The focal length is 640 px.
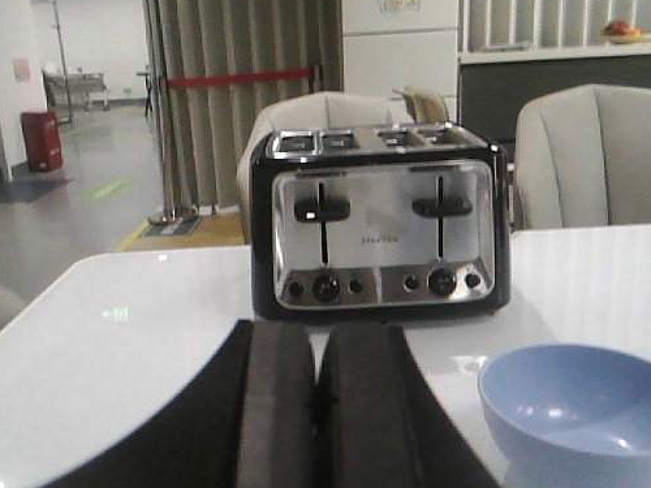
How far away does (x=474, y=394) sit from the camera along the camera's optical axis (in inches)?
20.79

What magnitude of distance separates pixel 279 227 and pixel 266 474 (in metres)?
0.542

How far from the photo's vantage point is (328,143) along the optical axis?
0.711 metres

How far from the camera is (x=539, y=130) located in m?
1.350

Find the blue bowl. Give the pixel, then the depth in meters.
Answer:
(590, 414), 0.465 meters

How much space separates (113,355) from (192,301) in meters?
0.142

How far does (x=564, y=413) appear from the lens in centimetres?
47.0

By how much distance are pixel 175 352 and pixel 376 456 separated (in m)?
0.571

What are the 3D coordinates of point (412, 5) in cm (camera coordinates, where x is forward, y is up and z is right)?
(315.4, 118.5, 43.0)

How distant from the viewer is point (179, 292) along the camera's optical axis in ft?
2.554

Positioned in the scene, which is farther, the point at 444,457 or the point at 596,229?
the point at 596,229

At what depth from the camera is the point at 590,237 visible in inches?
35.62

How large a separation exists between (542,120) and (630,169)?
22.5 centimetres

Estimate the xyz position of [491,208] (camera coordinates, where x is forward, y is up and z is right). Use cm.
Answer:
(62.1, 3.4, 16.1)

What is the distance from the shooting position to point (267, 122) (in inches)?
59.81

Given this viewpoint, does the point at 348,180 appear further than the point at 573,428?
Yes

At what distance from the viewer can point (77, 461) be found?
46.5 cm

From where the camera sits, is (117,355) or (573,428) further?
(117,355)
